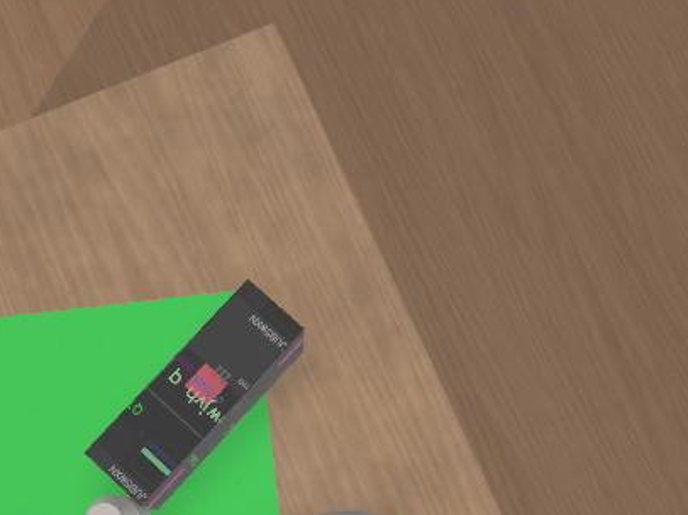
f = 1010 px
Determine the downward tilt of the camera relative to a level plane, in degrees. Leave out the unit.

74

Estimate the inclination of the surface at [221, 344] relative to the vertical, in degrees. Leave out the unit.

90

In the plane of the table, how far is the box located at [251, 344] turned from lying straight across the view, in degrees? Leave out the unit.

49

